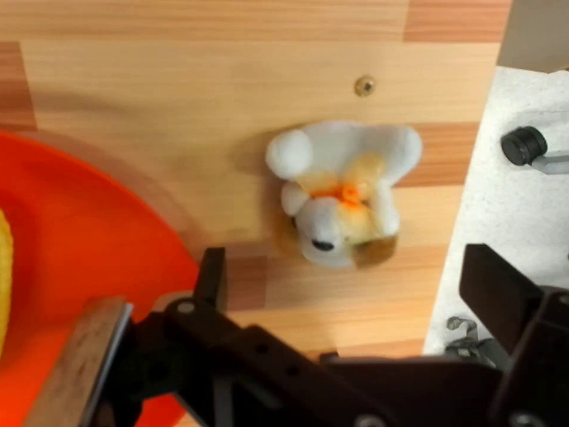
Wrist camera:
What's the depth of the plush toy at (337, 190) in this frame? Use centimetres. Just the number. 17.0
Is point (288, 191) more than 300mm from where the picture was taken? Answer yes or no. No.
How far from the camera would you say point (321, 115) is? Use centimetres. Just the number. 17.0
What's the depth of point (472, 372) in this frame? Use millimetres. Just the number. 95
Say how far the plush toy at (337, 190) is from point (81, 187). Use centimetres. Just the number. 9.5
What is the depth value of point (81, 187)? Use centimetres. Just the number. 15.5
